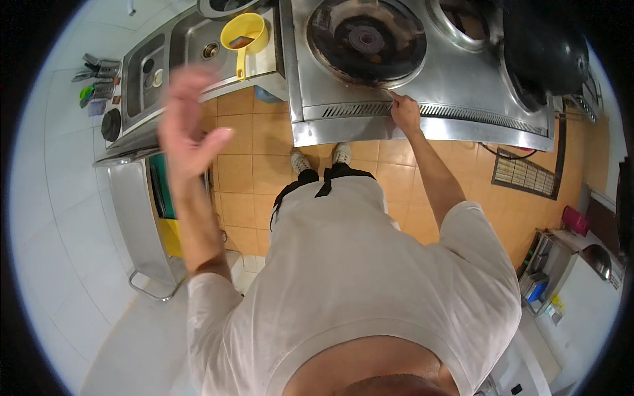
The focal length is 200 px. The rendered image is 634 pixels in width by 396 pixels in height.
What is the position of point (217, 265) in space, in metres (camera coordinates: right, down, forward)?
(-0.201, 0.113, 0.346)

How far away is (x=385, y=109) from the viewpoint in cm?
58.9

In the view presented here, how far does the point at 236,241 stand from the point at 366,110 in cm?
153.8

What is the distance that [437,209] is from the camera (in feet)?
1.344

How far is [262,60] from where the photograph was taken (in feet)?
1.820

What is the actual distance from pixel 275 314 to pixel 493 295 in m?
0.243

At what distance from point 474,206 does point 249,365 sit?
1.326 feet

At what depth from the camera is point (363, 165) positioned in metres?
1.369

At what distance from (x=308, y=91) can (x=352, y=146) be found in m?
0.809

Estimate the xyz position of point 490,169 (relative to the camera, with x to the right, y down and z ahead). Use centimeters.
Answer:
(149.3, -32.5, 131.7)

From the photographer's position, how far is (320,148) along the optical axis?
138.9cm

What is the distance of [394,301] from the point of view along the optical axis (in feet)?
0.565

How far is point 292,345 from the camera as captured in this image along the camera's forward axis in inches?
6.21

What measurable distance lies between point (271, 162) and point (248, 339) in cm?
133.8

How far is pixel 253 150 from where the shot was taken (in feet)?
4.558

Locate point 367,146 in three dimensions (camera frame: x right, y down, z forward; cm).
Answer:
(32.2, -42.4, 136.1)

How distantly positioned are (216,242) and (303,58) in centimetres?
59.0

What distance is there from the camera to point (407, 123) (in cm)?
46.1

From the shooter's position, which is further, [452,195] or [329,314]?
[452,195]
